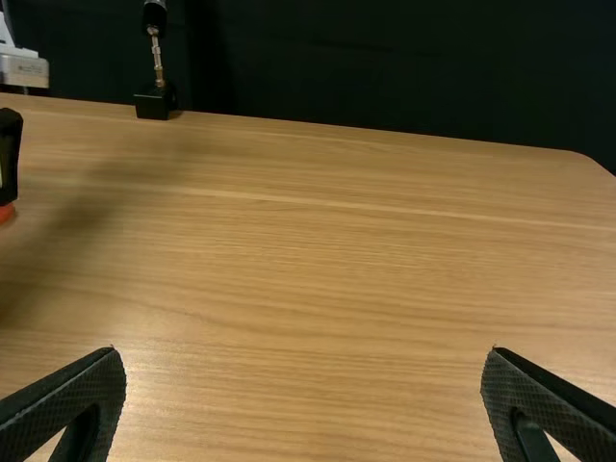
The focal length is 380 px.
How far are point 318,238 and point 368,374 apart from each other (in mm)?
150

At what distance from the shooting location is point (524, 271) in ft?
1.165

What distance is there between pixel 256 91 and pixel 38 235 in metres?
0.477

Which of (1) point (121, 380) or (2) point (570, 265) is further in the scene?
(2) point (570, 265)

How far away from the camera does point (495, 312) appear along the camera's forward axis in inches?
12.22

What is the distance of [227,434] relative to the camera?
213 mm

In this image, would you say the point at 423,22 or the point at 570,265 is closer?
the point at 570,265

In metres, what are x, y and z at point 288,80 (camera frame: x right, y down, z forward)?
(-0.025, -0.279, 0.682)

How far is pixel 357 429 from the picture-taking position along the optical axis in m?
0.222

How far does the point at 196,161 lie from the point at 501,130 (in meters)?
0.576

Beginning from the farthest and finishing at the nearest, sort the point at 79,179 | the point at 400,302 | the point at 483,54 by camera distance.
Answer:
the point at 483,54 > the point at 79,179 > the point at 400,302

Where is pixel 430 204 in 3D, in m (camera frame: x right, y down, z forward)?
(0.151, -0.033, 0.437)

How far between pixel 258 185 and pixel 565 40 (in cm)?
58.4

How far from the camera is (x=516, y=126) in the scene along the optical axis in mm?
702

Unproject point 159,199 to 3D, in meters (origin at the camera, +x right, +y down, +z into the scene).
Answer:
(-0.150, -0.035, 0.394)

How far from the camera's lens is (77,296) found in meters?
0.281

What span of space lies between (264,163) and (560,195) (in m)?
0.391

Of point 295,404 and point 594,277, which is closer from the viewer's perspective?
point 295,404

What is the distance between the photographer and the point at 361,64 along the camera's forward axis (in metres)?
0.659

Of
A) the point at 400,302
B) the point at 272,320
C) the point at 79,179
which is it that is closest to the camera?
the point at 272,320

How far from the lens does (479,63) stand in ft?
2.109

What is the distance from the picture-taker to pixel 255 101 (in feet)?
2.325

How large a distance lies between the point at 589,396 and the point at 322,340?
8.42 inches
